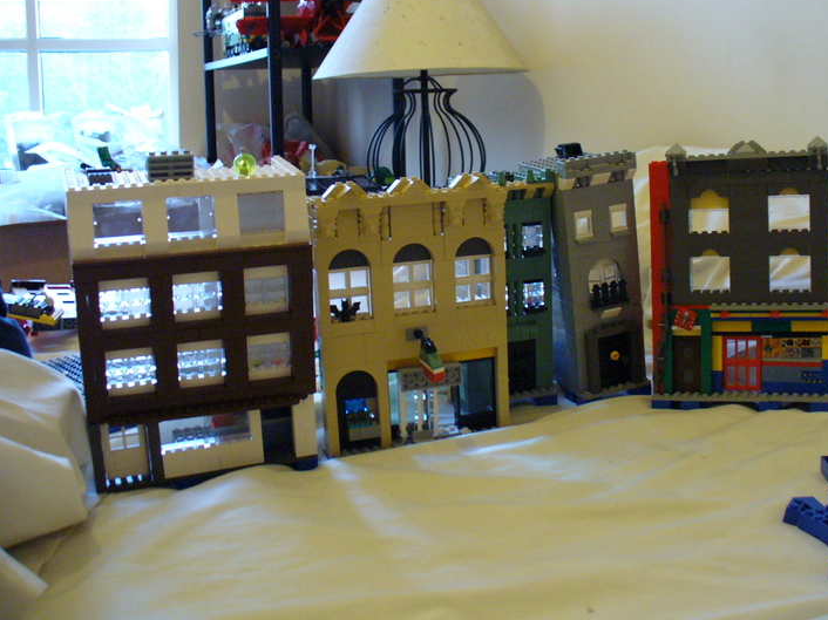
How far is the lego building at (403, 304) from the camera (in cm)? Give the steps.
Endpoints: (408, 178), (408, 443)
True size ≈ 20.9 cm
Apparent size = 443 - 178 = 265 px
Focal length ≈ 1000 px
Distance from the camera = focal length × true size / apparent size = 1000 × 20.9 / 265 = 78.9 cm
